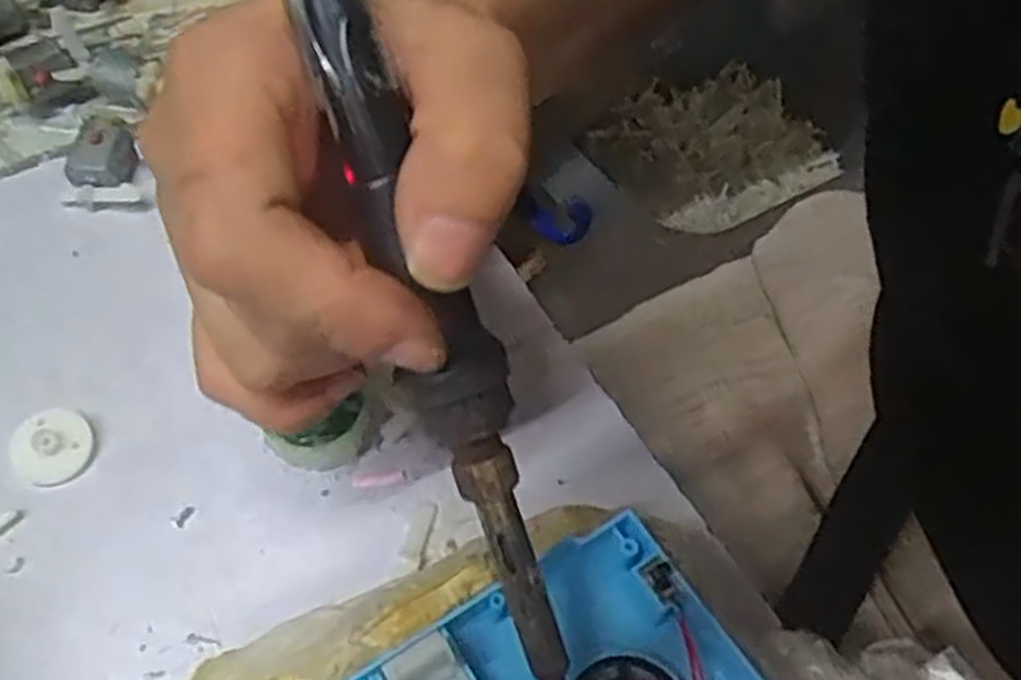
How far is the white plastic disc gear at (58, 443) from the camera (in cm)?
27.6
